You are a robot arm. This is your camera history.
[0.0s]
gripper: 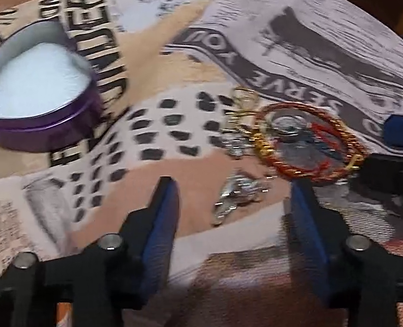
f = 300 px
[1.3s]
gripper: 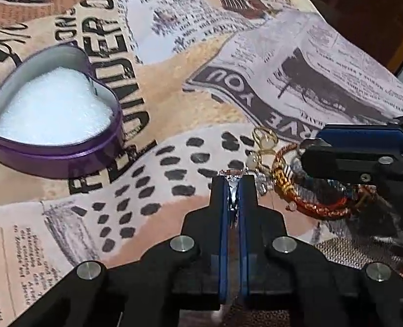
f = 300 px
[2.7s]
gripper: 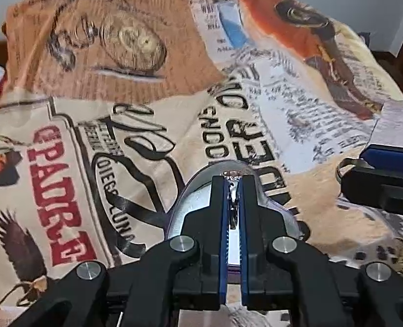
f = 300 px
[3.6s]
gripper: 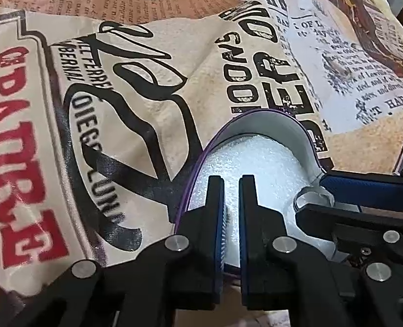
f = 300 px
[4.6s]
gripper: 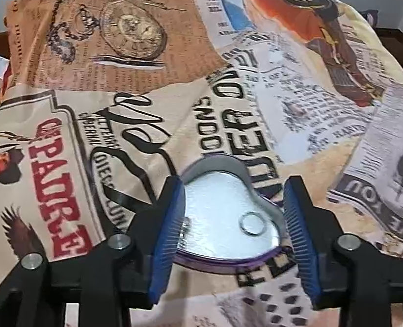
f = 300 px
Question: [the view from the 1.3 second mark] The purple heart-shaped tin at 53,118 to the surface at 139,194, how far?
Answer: Estimated: 3.3in.

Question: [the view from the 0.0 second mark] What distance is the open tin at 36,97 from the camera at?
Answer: Approximately 6.9in.

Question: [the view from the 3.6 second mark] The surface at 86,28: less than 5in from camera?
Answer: no

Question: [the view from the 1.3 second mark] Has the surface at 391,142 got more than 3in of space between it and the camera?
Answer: yes

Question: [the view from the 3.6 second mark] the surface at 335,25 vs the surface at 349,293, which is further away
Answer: The surface at 335,25 is more distant.

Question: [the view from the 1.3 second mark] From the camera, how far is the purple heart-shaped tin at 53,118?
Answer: It's roughly 7.3in from the lens.

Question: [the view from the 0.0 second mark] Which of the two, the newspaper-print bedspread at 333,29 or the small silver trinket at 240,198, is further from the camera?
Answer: The newspaper-print bedspread lies farther out.

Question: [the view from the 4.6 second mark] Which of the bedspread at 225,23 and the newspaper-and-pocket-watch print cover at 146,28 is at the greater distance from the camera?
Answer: The bedspread is further away.

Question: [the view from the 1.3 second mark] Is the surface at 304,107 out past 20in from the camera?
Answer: no

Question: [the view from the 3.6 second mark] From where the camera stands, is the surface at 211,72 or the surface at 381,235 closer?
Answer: That's the surface at 381,235.

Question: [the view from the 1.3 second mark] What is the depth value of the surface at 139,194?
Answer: Somewhere near 6.4in.

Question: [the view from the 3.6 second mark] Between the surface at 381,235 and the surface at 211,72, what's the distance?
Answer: It's about 6.1in.

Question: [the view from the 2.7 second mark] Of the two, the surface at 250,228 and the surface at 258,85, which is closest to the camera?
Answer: It's the surface at 250,228.

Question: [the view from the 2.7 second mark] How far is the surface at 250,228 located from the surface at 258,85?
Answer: About 13.3in apart.

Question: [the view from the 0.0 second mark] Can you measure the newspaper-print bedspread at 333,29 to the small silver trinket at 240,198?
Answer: 9.6in or so.

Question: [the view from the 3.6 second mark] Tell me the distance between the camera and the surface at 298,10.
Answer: I'd estimate 11.9in.

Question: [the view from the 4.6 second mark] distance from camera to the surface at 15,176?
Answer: I'd say 9.7in.

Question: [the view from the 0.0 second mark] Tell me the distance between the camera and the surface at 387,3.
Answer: It's 57.7in away.

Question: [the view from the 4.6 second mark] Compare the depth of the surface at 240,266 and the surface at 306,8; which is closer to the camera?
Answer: Should be the surface at 240,266.

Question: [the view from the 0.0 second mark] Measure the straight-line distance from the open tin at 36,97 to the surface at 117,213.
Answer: About 4.1in.

